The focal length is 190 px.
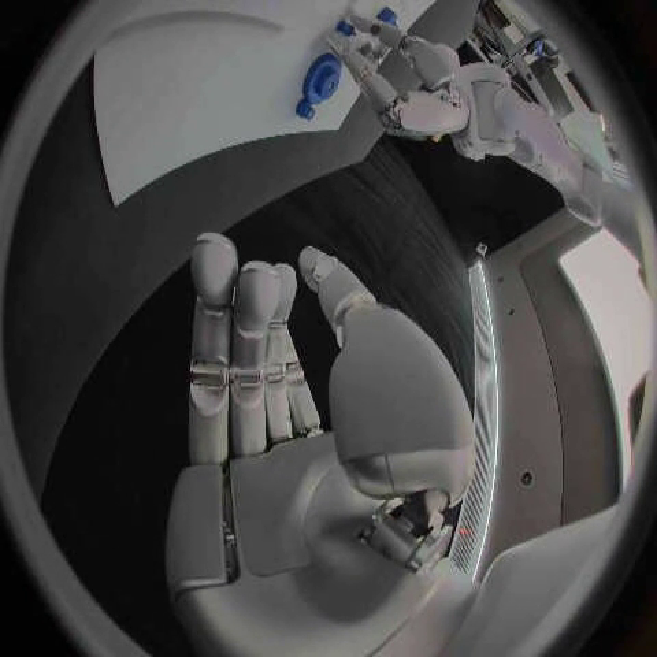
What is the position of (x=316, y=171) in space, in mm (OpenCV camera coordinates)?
(-15, -311, 400)

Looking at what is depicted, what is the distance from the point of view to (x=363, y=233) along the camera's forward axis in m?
1.133

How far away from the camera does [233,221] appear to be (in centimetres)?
26.8

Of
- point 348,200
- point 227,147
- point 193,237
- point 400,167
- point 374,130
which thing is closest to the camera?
point 227,147

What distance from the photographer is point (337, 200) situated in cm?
108.9

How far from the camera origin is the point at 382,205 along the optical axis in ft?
4.476

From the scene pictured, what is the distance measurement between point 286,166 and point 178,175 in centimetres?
20.7

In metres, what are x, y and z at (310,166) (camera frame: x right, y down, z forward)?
(-0.029, -0.283, 0.348)

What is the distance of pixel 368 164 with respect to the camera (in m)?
1.476

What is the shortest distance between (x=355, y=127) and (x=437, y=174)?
109.07 inches

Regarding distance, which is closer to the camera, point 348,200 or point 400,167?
point 348,200

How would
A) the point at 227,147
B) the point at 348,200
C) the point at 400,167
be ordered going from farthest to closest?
the point at 400,167 → the point at 348,200 → the point at 227,147

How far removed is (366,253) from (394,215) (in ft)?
2.105

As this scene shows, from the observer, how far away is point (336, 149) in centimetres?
37.9

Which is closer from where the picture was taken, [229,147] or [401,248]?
[229,147]

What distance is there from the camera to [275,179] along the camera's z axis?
0.936 feet

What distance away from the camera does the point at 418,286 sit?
1326mm

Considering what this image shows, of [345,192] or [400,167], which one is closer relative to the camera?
[345,192]

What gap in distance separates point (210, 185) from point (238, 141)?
52 mm

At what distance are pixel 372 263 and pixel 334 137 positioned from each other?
835 mm

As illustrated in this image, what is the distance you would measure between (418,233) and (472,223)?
1.606 meters

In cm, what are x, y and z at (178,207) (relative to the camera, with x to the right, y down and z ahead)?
(-15.5, -10.3, 14.7)

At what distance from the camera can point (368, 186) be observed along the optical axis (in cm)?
134.6
